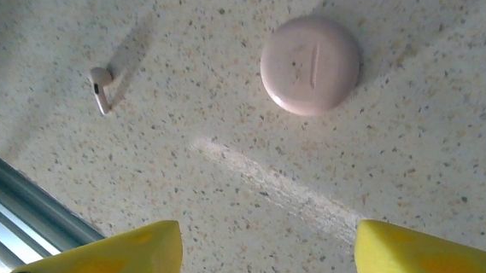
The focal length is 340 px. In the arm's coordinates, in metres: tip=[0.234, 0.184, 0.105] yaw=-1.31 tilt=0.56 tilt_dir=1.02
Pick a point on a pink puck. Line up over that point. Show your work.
Pink puck: at (309, 57)
Going straight down, the gripper lands at: (337, 167)
Gap right in the image: about -0.009 m
Gap up in the image: about 0.056 m
Image right, in the arm's axes = (cos(yaw), sin(yaw)) = (cos(-1.31), sin(-1.31)) = (0.258, -0.966)
Image up, in the arm's axes = (-sin(yaw), cos(yaw)) = (0.966, 0.258)
Move = gap right * image right + gap up * image up = -0.009 * (0.258, -0.966) + 0.056 * (0.966, 0.258) = (0.052, 0.023) m
Goal = tip + move = (0.234, 0.184) + (0.052, 0.023) = (0.286, 0.207) m
Length of the move = sqrt(0.052^2 + 0.023^2) = 0.057 m
Lined up before the move (within 0.02 m)? 0.057 >= 0.02, so no
